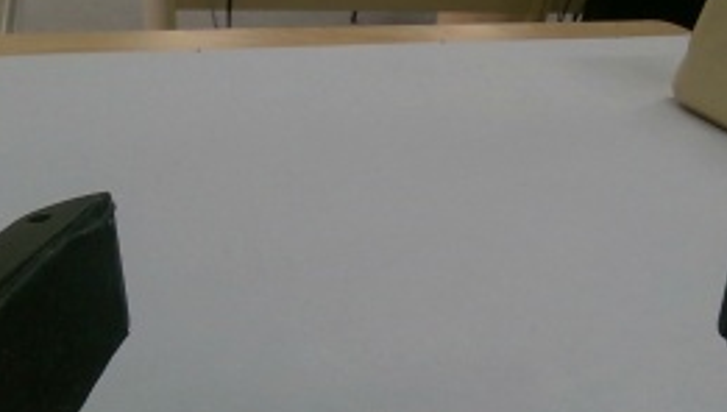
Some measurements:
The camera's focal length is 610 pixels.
**Question:** The spot at (572, 232) — depth? [centimeters] Roughly is fine. Leave out the unit.
**Answer:** 30

**Question:** distance the spot at (59, 338) and the spot at (572, 232)
[centimeters] Roughly is fine. Leave out the unit.
**Answer:** 26

**Question:** need distance the spot at (642, 377) to the spot at (15, 18)
[centimeters] Roughly is fine. Leave out the unit.
**Answer:** 260

**Question:** Camera distance of the spot at (672, 368)? [centimeters] Roughly is fine. Leave out the unit.
**Answer:** 23

**Question:** Of the two, the spot at (165, 182) and the spot at (165, 371), which one is farther back?
**Answer:** spot at (165, 182)

**Question:** Seen from the camera, which is farther off, the spot at (59, 338) or the spot at (642, 377)?
**Answer:** spot at (642, 377)

